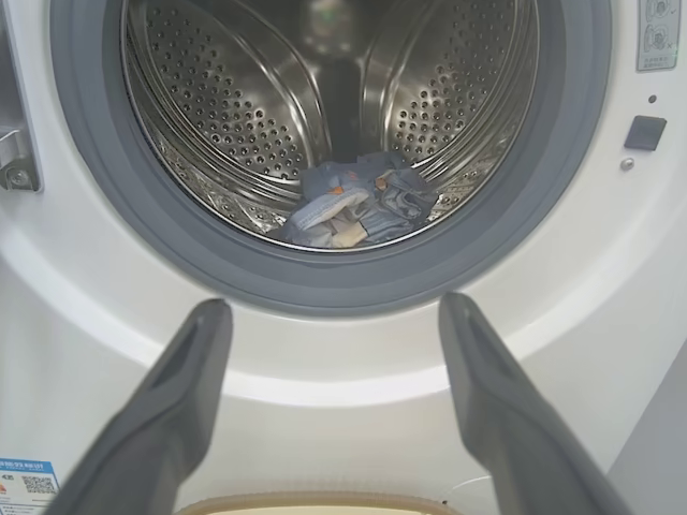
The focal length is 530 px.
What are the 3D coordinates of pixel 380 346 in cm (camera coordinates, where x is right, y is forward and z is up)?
(3.0, 41.8, -7.0)

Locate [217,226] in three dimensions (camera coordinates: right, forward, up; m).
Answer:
(-0.093, 0.391, 0.022)

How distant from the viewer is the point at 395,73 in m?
0.625

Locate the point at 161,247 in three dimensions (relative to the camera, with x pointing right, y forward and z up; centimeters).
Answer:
(-12.4, 35.9, 0.7)

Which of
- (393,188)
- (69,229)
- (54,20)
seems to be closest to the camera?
(54,20)

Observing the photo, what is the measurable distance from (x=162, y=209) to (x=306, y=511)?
10.95 inches

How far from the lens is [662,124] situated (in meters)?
0.322

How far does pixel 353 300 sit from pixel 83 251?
0.629 ft

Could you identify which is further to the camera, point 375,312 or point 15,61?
point 375,312

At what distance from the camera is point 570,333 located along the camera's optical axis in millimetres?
394

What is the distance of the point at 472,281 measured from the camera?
1.281 feet

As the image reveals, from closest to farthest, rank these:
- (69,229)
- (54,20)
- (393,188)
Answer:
(54,20), (69,229), (393,188)

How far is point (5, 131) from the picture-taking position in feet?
0.972

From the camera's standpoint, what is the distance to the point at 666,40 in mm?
293

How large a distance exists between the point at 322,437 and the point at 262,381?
7.2 cm

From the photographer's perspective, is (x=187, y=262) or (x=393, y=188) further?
(x=393, y=188)

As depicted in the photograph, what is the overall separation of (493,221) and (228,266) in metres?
0.190

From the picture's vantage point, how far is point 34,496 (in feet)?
1.577

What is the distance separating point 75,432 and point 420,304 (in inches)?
11.64

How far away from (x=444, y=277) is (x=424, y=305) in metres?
0.031

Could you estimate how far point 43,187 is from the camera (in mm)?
328

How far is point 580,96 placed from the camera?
0.310 meters

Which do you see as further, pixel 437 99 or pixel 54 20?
pixel 437 99
